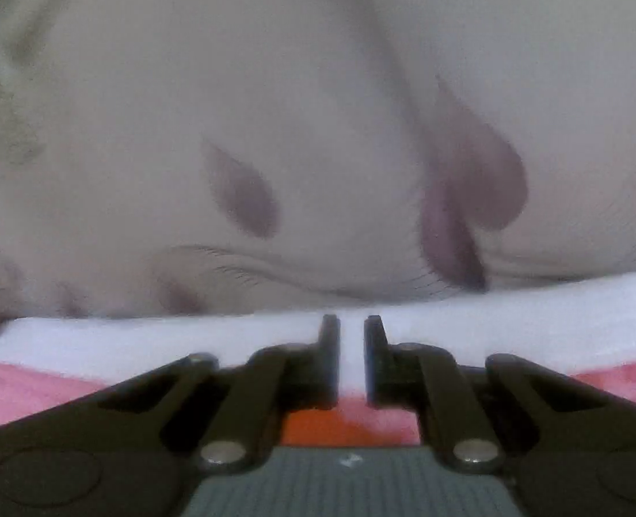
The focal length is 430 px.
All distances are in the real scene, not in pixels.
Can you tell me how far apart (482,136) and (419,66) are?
0.146ft

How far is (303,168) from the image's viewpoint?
280mm

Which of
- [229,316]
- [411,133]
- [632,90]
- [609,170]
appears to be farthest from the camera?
[229,316]

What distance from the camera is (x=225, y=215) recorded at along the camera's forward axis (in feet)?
1.091

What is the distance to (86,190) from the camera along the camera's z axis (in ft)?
1.226

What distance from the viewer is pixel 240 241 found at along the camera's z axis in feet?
1.128

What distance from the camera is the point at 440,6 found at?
150mm

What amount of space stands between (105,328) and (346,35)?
36.5 centimetres

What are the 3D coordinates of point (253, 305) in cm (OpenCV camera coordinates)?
(-5.3, 3.9, 34.6)

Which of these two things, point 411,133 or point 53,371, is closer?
point 411,133

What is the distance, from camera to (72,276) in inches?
18.30

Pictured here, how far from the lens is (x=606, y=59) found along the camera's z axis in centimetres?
15.6

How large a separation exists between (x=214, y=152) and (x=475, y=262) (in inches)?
7.79

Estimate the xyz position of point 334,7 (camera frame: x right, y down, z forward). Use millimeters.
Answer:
(7, -138, 206)

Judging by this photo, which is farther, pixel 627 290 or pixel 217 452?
pixel 627 290

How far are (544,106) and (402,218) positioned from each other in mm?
123

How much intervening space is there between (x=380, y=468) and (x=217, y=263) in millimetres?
329

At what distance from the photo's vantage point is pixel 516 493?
0.047m

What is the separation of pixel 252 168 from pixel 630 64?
0.249 metres

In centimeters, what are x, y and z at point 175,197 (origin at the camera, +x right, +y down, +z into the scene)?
(-12.1, -5.0, 34.2)

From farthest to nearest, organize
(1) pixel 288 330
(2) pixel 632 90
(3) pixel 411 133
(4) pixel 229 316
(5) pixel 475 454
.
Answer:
(4) pixel 229 316, (1) pixel 288 330, (3) pixel 411 133, (2) pixel 632 90, (5) pixel 475 454

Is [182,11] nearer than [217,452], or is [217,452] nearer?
[217,452]

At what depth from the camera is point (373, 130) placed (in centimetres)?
24.4
